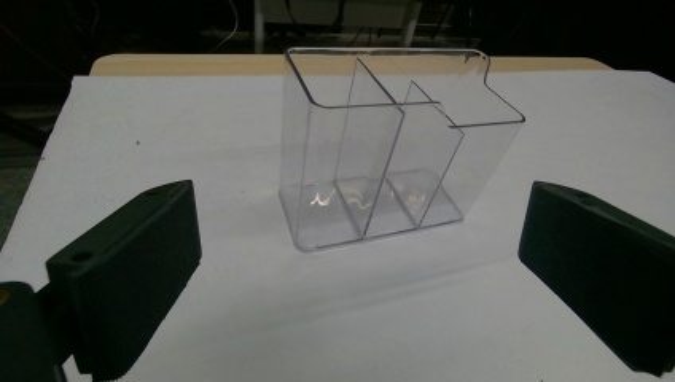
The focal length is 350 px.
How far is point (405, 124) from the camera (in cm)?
17.5
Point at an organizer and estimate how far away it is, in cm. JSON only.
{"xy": [400, 129], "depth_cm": 17.0}
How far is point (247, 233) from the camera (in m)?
0.223
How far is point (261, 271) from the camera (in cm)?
20.5
